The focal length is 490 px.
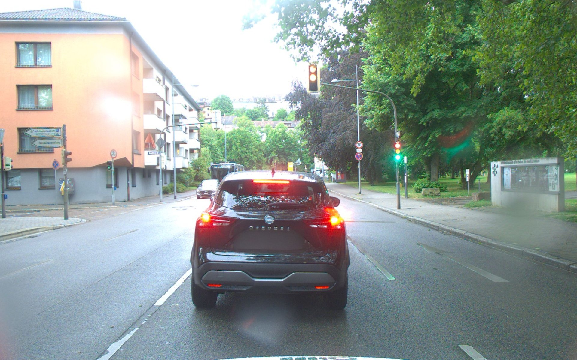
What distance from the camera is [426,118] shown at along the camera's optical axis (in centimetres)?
3286

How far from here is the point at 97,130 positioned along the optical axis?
3324 centimetres

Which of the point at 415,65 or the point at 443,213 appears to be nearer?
the point at 415,65

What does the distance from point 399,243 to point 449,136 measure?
2355 cm

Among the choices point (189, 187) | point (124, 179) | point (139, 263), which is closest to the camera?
point (139, 263)

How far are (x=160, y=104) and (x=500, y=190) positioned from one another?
34.0 m

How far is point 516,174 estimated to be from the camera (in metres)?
18.8

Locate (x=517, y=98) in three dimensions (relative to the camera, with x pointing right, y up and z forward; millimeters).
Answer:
(13652, 4581, 29475)

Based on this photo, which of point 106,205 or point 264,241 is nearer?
point 264,241

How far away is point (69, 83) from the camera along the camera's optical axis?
3304 cm

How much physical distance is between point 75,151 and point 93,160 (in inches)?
52.6

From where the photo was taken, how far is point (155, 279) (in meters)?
7.44

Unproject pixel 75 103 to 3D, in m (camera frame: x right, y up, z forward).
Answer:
(-14.84, 4.76, 33.09)

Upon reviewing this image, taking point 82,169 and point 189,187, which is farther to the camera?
point 189,187

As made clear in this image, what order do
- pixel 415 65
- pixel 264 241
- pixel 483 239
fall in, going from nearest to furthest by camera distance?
pixel 264 241, pixel 483 239, pixel 415 65

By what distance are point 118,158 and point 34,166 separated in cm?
560

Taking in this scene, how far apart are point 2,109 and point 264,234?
34.1 meters

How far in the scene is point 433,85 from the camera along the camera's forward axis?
32.4 metres

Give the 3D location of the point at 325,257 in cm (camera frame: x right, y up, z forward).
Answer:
(34, -82, 513)

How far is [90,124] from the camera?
109 feet

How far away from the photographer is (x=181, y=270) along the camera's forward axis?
8106 millimetres

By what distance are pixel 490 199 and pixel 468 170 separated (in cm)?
1562

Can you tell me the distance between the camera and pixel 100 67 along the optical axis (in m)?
33.2
